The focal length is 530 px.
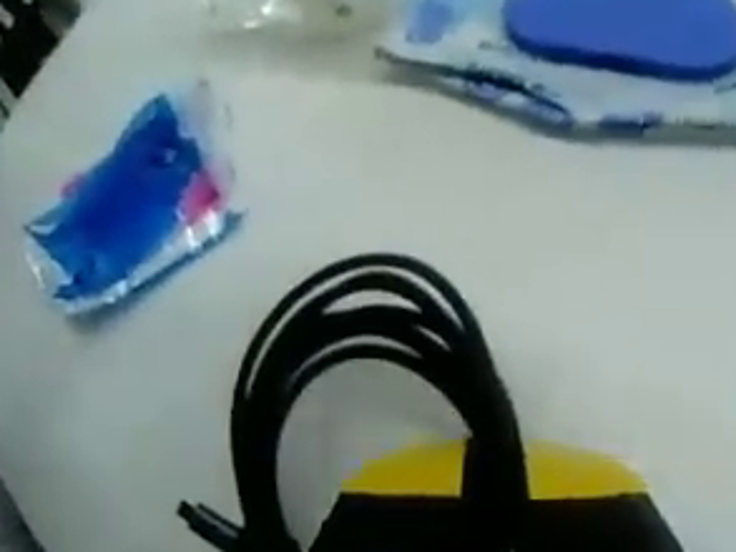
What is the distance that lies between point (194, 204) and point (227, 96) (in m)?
0.079

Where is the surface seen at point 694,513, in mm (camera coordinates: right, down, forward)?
(89, 74, 124)

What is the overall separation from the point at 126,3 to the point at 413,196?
0.454 meters

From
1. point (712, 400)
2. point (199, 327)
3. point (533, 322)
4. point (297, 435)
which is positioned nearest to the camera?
point (712, 400)

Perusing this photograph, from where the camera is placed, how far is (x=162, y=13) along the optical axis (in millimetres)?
406

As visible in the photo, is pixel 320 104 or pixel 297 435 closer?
pixel 297 435

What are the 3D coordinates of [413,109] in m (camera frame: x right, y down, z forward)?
(0.019, -0.074, 0.228)

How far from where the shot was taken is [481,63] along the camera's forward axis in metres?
0.206

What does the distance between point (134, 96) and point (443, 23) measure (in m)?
0.250

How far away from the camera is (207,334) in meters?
0.232

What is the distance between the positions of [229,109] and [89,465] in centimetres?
21.0

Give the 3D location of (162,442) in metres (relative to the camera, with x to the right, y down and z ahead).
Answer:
(-0.096, 0.076, 0.222)

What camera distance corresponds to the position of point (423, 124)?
22.2cm

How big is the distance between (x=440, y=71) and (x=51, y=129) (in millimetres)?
389

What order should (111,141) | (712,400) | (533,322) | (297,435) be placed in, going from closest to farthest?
1. (712,400)
2. (533,322)
3. (297,435)
4. (111,141)

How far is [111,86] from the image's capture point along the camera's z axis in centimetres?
38.8

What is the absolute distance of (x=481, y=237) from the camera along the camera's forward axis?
189 millimetres

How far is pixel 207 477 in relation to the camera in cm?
20.4

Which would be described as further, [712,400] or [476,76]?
[476,76]

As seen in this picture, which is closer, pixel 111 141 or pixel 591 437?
pixel 591 437

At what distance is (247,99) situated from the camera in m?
0.287

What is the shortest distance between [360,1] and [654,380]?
22.4 cm

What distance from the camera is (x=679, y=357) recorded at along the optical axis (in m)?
0.142
